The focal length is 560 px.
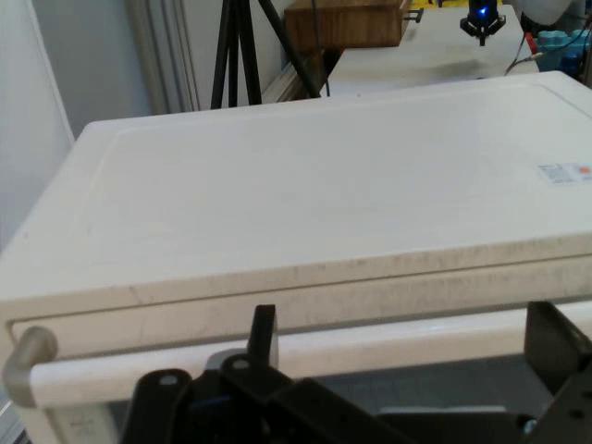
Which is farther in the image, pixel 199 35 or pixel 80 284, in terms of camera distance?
pixel 199 35

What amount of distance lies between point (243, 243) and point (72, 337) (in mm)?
118

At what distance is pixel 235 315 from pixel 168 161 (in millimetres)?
198

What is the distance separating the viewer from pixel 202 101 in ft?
3.965

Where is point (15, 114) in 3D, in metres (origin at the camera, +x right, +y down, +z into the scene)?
(-0.374, -0.143, 0.751)

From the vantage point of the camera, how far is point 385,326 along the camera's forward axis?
1.023 feet

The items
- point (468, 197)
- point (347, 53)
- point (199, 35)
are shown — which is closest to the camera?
point (468, 197)

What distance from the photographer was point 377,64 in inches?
70.73

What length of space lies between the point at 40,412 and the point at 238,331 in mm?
118

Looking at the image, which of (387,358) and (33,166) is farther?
(33,166)

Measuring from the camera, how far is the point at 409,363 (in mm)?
307

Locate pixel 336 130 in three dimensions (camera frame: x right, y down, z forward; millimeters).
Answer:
(37, -84, 521)

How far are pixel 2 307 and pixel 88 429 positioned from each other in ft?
0.288

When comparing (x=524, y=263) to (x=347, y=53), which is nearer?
(x=524, y=263)

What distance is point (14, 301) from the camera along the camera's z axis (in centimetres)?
33.1

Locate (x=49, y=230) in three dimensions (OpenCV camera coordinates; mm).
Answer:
(-175, 7, 400)

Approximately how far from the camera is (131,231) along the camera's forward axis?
0.389 metres

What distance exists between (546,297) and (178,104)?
3.131 ft

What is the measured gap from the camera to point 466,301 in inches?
13.92

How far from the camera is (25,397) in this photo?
0.982 feet

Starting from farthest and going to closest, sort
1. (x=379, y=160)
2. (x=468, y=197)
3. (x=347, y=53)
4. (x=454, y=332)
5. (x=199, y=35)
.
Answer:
(x=347, y=53) > (x=199, y=35) > (x=379, y=160) > (x=468, y=197) > (x=454, y=332)

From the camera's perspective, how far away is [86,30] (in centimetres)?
92.2

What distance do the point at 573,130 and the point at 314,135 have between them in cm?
21.8
